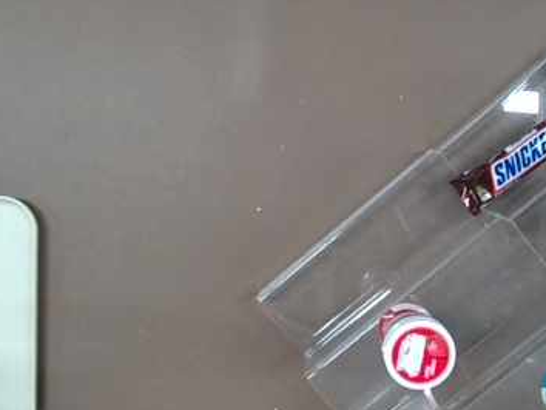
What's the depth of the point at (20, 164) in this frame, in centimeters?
63.7 cm from the camera.
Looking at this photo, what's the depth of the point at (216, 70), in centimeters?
61.2 cm or so.
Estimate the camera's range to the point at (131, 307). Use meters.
Estimated at 0.629 m.
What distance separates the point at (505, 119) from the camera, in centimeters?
57.9 cm from the camera.
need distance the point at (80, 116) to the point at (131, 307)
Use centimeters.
It comes to 19.5 cm.
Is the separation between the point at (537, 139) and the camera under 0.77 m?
yes
